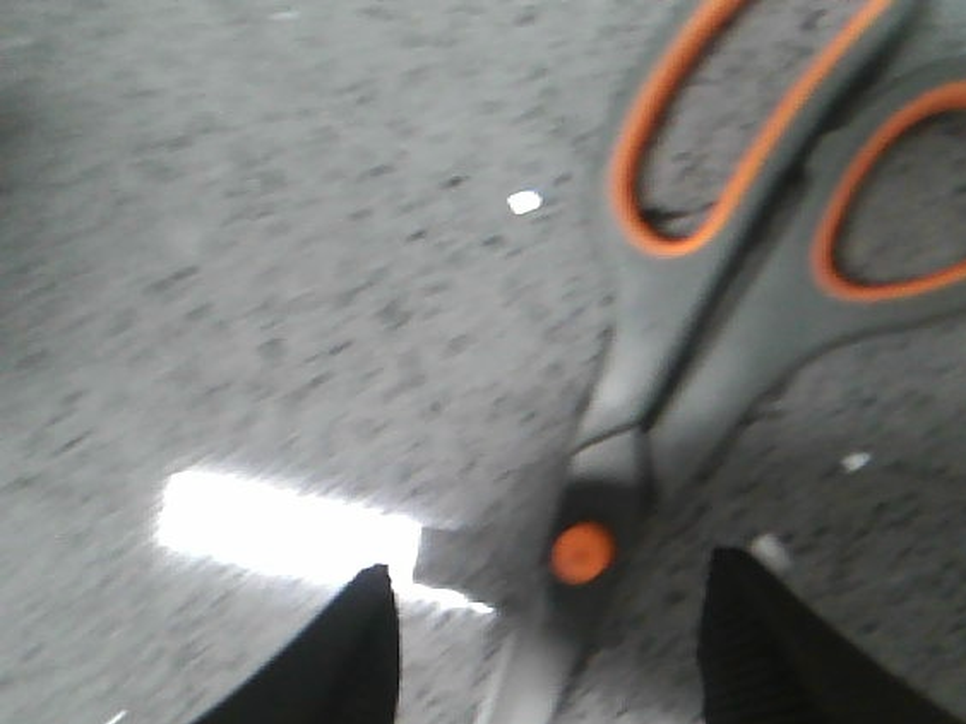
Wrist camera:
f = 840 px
Which way should you move, and how far in each direction, so you point directly at the scissors handle @ x=800, y=307? 43 mm to the right and 33 mm up
Robot, how far forward along the approach axis is the scissors handle @ x=800, y=307 from your fingertips? around 44 mm
